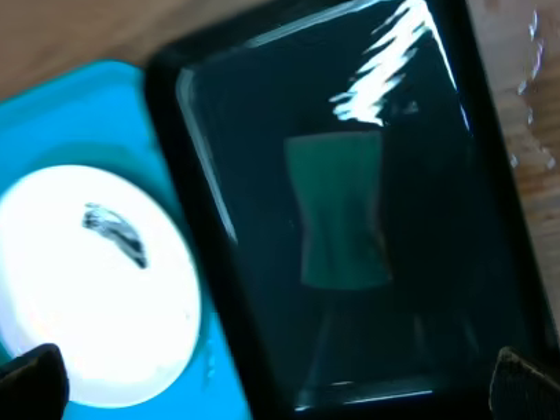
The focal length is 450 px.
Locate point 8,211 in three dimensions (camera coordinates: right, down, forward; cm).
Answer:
(-21.0, 0.1, 34.3)

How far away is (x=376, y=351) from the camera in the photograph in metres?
0.298

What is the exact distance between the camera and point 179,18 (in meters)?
0.294

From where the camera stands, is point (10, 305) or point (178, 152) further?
point (10, 305)

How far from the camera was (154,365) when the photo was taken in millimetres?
336

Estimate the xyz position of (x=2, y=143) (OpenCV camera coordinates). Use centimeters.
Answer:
(-21.9, -5.2, 34.7)

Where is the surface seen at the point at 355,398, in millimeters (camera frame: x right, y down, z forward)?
(52, 130, 308)

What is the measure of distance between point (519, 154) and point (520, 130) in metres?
0.014

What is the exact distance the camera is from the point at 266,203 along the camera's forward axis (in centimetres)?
29.7

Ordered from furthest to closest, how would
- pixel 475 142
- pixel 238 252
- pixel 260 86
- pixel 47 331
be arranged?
pixel 47 331, pixel 238 252, pixel 260 86, pixel 475 142

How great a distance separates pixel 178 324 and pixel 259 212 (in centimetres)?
10.5

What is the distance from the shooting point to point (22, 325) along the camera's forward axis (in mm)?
367

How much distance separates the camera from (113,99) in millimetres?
314

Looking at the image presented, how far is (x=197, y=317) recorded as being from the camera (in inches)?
12.26

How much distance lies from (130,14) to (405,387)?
1.027ft

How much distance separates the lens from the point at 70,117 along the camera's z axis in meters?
0.326

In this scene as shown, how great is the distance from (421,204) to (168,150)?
0.161 metres

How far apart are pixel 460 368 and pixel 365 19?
0.734 ft

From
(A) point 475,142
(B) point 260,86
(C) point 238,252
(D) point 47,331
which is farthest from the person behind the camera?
(D) point 47,331

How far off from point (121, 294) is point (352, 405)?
7.37 inches

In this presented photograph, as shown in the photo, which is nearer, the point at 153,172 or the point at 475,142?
the point at 475,142

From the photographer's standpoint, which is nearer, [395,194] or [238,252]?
[395,194]

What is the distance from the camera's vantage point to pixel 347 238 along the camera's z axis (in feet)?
0.944
